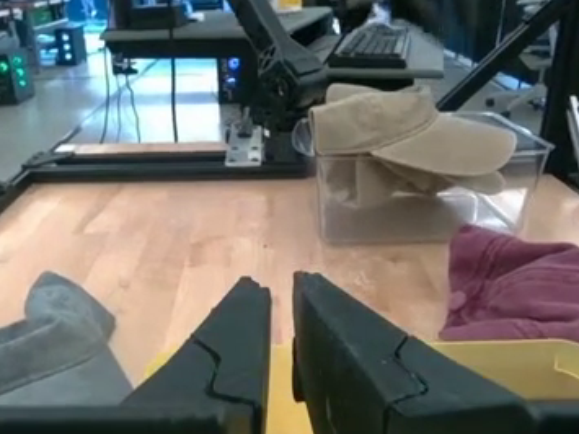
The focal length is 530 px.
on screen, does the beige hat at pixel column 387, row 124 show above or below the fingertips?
Above.
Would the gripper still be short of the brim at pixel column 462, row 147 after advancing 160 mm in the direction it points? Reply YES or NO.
YES.
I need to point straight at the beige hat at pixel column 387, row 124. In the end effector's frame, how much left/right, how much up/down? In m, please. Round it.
0.14 m right / 0.05 m down.
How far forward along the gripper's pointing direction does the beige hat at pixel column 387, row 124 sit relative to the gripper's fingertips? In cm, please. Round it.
40 cm.
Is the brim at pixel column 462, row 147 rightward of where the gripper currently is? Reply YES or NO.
YES.
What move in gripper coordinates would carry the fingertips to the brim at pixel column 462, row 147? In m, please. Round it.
0.21 m right / 0.07 m down / 0.39 m forward.
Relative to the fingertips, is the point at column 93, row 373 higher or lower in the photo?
Lower.
